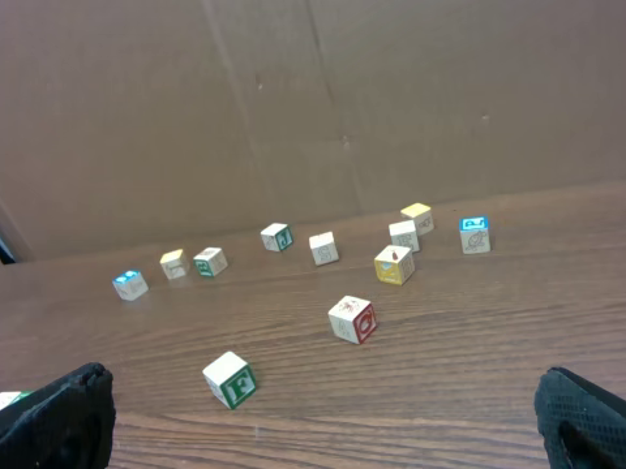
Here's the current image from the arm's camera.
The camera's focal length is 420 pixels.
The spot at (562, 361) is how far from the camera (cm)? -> Roughly 30.2 centimeters.
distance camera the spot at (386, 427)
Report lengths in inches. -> It's roughly 11.7 inches from the lens.
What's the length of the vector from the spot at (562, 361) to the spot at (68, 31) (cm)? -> Approximately 76.9 centimeters.
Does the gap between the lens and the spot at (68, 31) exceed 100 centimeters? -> No.
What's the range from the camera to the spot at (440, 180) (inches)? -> Depth: 23.1 inches.
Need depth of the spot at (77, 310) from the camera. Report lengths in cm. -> It's about 63.1 centimeters away.
